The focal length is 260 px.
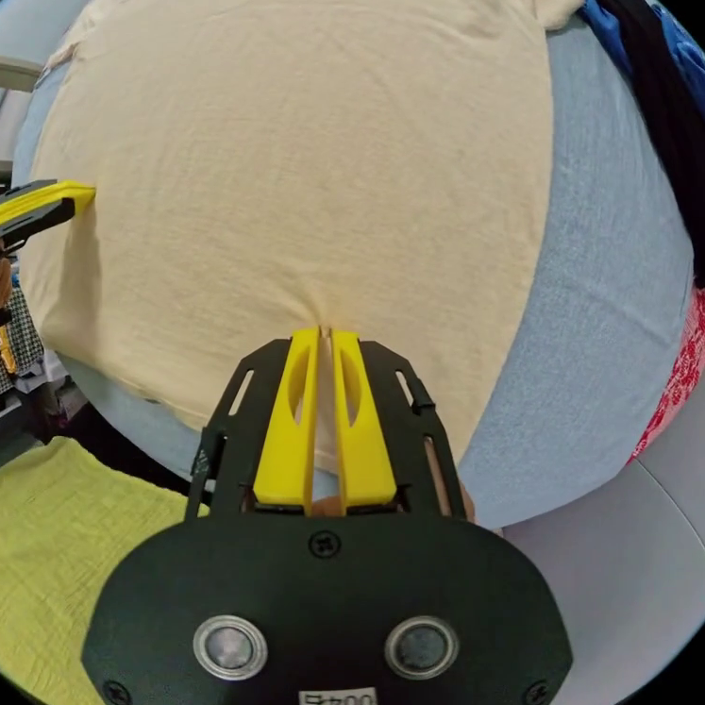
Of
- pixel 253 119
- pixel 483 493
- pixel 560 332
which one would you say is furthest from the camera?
pixel 483 493

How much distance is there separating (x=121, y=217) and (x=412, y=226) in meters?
0.304

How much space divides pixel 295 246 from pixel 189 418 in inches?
9.13

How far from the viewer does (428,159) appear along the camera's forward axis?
0.567 ft

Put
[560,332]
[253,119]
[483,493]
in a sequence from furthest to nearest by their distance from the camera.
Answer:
[483,493], [560,332], [253,119]

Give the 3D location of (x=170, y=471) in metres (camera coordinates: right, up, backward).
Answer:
(-0.264, -0.179, -0.305)

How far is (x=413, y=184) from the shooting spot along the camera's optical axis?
181 millimetres

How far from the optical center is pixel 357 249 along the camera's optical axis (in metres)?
0.201

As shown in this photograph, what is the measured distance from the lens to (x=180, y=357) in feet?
0.792

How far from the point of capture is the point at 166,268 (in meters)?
0.211

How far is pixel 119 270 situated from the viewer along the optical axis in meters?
0.212

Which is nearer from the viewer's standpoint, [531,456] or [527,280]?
[527,280]

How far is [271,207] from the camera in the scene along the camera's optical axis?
191mm

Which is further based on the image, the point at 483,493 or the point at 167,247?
the point at 483,493

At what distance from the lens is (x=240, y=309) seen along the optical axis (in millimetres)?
222

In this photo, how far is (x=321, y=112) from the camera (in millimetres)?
162

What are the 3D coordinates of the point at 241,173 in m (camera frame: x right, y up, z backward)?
(-0.093, 0.155, -0.181)

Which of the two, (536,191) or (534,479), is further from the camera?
(534,479)

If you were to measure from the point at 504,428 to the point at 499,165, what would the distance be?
252 mm

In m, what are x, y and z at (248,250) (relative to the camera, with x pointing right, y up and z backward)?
(-0.089, 0.088, -0.204)

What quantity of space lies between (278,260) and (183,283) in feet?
0.337

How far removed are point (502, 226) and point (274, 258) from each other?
0.196 meters

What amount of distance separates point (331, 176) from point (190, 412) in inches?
11.29
